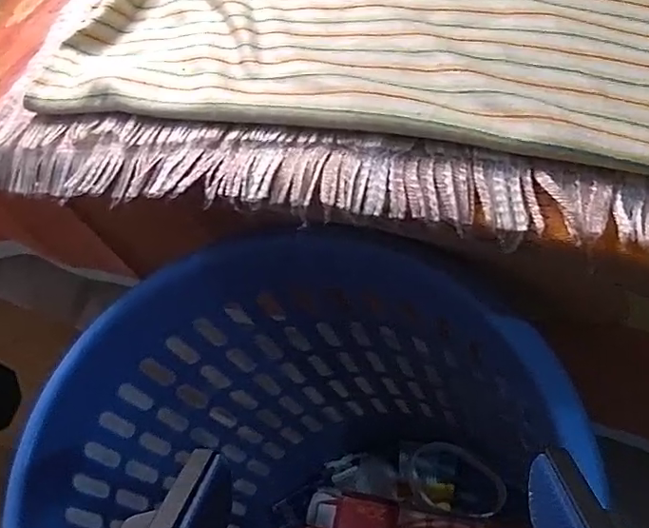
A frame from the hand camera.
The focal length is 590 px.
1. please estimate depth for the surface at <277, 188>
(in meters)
0.185 meters
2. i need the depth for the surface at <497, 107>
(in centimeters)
16.6 centimeters
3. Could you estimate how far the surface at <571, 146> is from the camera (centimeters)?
14.8 centimeters
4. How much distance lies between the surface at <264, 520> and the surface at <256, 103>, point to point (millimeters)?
303 millimeters
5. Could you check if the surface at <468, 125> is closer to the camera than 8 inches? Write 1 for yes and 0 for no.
1
